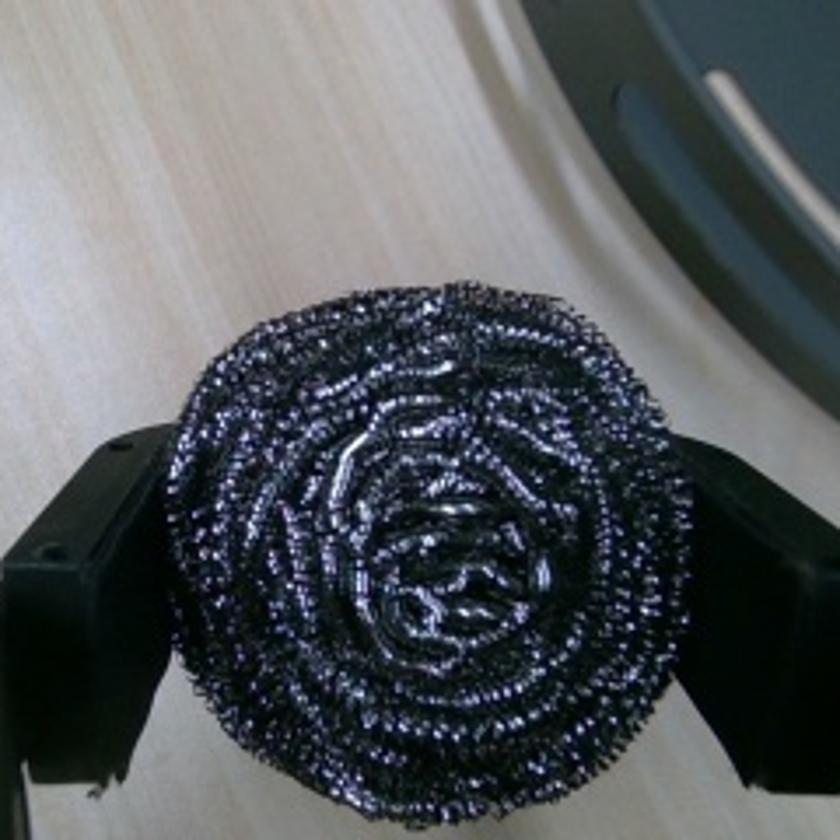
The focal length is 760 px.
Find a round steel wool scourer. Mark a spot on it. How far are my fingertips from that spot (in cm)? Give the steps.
Where the fingertips would meet: at (391, 463), depth: about 11.2 cm
Round steel wool scourer: at (428, 484), depth: about 7.4 cm
Ahead = object depth - fingertip depth = 7.4 - 11.2 = -3.8 cm
Right of the fingertips: about 0.1 cm
Down from the fingertips: about 0.0 cm
Straight-line distance = sqrt(ahead^2 + right^2 + down^2) = sqrt((-3.8)^2 + 0.1^2 + 0.0^2) = 3.8 cm
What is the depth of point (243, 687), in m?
0.077
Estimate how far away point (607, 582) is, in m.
0.075
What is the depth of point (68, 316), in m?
0.166
